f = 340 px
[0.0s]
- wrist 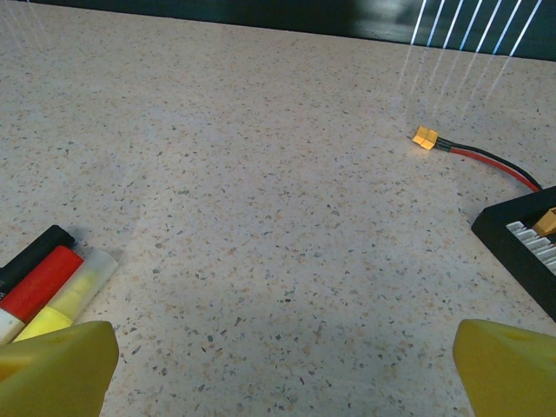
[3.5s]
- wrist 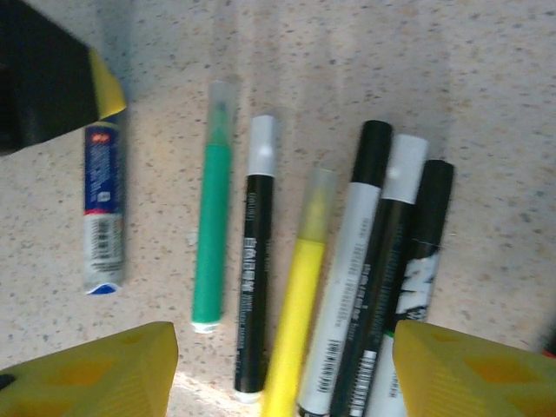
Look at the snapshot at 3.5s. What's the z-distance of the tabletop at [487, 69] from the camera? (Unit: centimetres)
Somewhere near 16.3 cm.
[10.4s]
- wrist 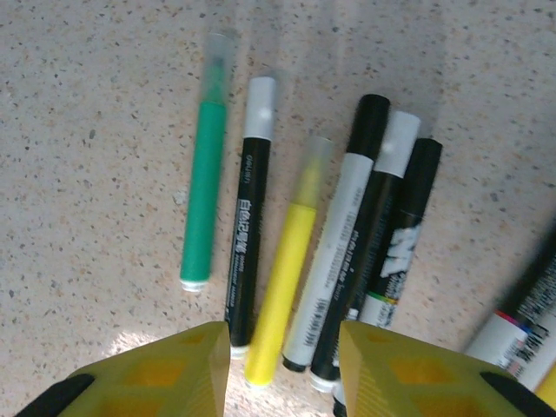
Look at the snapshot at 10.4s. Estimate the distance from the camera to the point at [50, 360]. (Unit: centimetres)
Somewhere near 19.6 cm.
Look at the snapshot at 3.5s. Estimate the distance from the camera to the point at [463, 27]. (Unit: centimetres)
The camera is 16.8 cm from the point at [463, 27].
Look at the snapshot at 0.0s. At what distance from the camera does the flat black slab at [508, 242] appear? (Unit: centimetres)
Its depth is about 19.0 cm.
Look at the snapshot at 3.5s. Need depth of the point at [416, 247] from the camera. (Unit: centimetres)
It's 15.0 cm away.
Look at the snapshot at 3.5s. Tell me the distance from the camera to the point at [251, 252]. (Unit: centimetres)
Around 16.8 cm.
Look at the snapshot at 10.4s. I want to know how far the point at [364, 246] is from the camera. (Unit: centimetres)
Estimated at 16.7 cm.
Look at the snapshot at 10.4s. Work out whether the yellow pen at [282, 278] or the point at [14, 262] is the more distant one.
The point at [14, 262] lies farther out.
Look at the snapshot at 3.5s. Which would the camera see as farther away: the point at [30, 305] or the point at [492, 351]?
Looks like the point at [30, 305].
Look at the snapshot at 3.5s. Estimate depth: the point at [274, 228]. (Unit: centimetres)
Around 18.2 cm.
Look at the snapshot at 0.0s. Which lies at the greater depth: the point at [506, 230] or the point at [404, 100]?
It's the point at [404, 100].
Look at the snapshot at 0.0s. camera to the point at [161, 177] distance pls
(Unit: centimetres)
Estimated at 23.7 cm.
